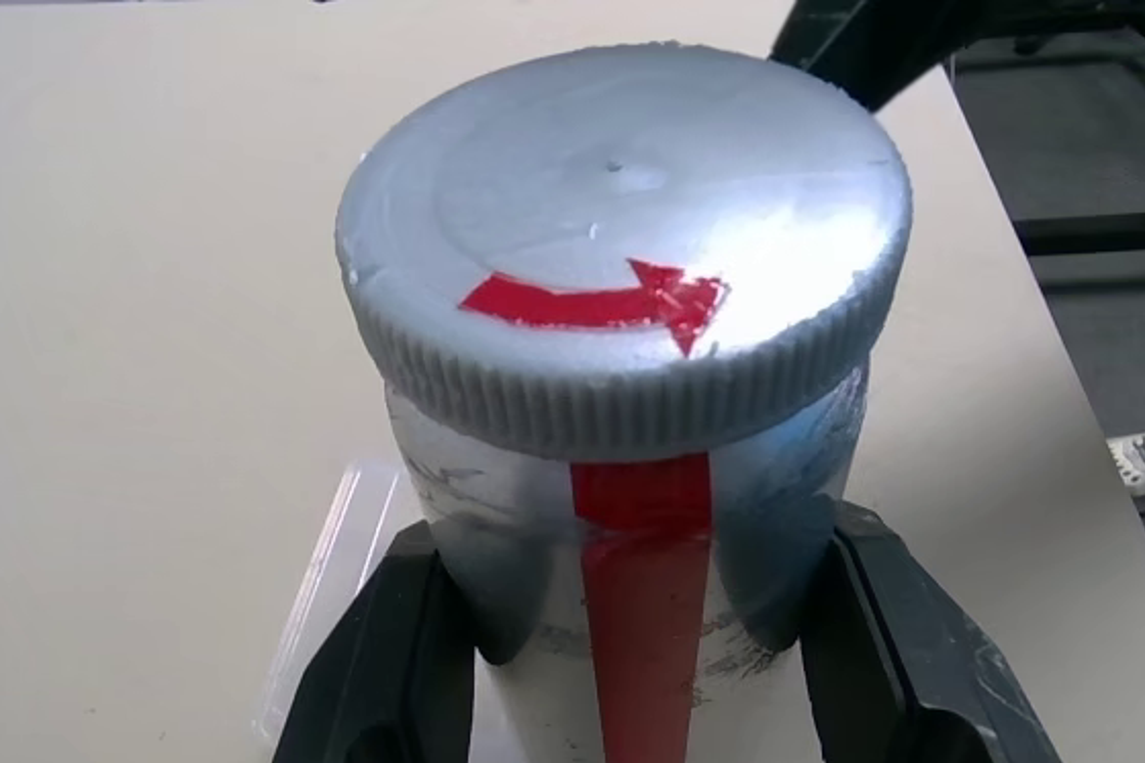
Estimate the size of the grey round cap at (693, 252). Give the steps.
True size ≈ 4.9 cm
Opposite edges: (338, 252), (902, 252)
Size in pixels = 902 - 338 = 564 px
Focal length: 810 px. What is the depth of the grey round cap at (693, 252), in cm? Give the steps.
Depth = focal length * true size / size in pixels = 810 * 4.9 / 564 = 7.0 cm
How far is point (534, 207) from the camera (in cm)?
7.2
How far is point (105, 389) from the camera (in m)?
0.326
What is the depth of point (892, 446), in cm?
30.0
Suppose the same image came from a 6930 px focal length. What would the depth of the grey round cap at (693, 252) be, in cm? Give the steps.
Depth = focal length * true size / size in pixels = 6930 * 4.9 / 564 = 60.2 cm
